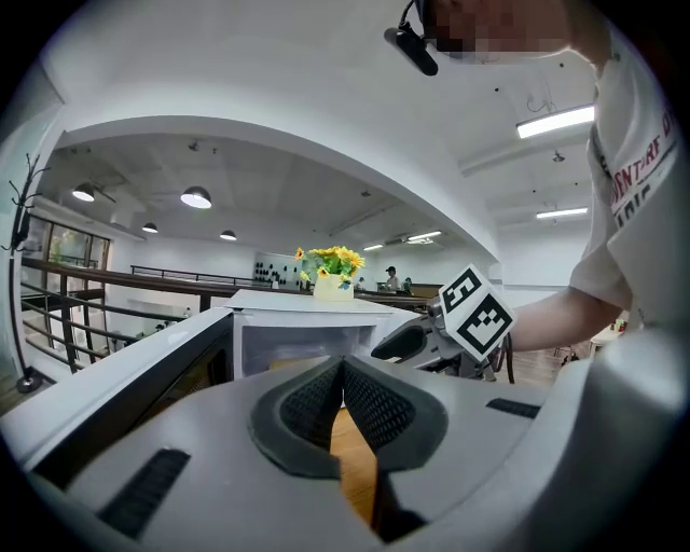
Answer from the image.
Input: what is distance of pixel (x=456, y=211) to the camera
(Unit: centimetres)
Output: 213.0
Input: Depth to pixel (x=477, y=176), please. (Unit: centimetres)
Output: 233.1
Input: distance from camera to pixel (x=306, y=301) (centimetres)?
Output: 40.4
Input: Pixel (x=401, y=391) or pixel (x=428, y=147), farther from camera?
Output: pixel (x=428, y=147)
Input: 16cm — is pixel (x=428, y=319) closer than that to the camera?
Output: No
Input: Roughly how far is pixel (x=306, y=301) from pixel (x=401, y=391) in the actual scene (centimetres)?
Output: 36.2
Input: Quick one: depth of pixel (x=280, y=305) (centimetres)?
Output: 29.9
